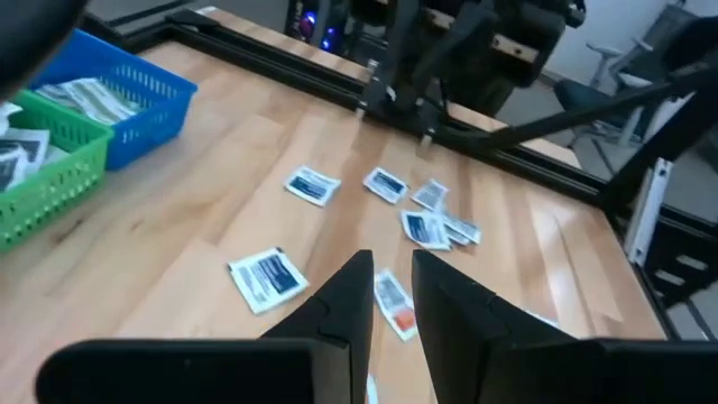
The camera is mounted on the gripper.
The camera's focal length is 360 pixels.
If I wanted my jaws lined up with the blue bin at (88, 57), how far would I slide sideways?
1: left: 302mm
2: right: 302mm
1
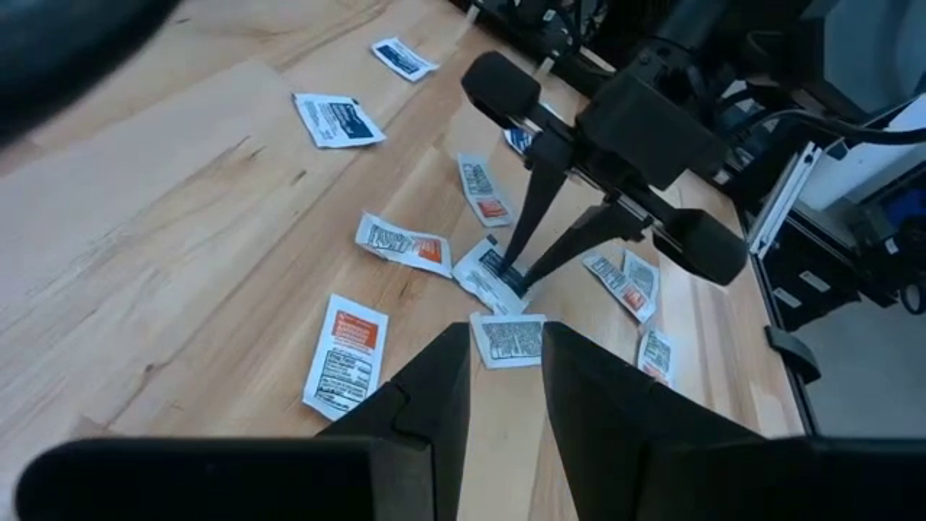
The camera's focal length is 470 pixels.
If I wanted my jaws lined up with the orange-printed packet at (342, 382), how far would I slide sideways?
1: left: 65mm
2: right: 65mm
1
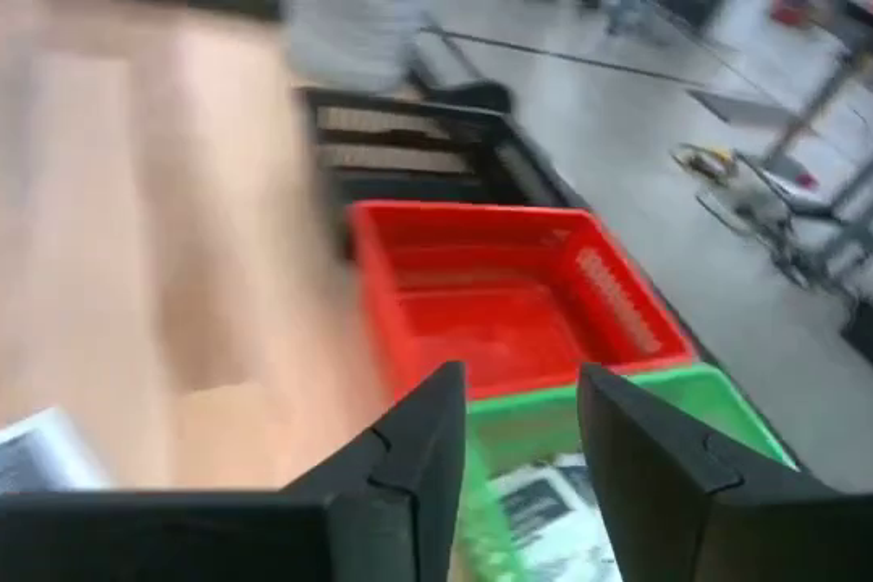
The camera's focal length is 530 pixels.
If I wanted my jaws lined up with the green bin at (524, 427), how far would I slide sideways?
right: 11mm
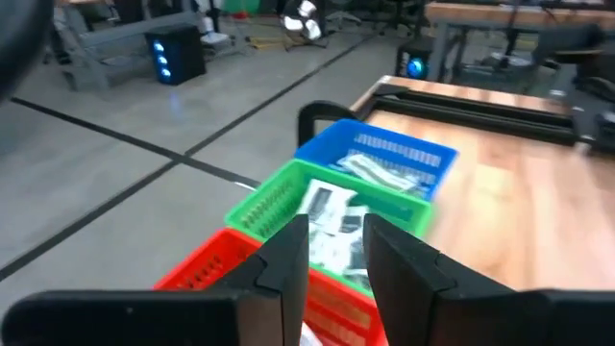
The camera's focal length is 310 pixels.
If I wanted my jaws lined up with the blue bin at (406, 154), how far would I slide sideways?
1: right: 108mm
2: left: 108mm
1
